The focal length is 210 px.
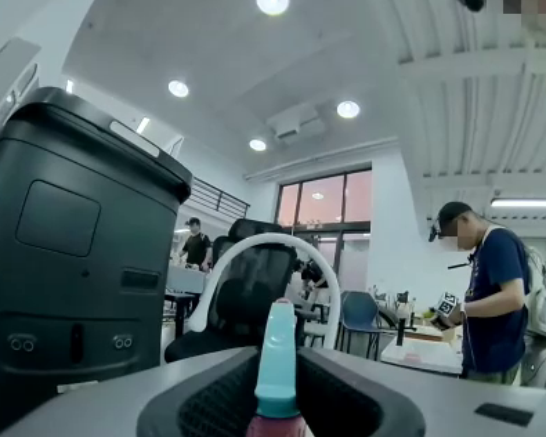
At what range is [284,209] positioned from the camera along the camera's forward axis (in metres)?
7.097

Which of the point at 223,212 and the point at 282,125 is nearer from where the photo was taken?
the point at 282,125

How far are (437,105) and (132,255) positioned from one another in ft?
8.364

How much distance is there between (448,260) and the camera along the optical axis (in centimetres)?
348.8

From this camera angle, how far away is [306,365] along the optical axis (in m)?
0.086

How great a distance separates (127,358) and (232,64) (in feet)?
16.579

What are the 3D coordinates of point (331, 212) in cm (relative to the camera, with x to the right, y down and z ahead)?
(168.3, -20.1, 597.8)

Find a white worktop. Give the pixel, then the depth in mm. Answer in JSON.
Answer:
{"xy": [430, 353], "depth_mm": 823}

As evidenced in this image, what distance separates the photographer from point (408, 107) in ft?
5.122

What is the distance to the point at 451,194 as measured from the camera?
285.0 centimetres

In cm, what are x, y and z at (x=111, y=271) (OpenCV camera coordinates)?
(-35.7, 10.7, 38.1)

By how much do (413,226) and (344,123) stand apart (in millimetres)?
2942

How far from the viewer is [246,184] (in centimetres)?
792.1

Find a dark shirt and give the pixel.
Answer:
(495, 332)

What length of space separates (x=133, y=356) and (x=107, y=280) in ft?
0.688

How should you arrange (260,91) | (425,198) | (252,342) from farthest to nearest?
(260,91) → (425,198) → (252,342)

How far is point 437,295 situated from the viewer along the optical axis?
11.015 feet

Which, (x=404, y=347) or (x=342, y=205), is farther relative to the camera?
(x=342, y=205)

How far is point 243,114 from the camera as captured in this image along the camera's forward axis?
17.486ft
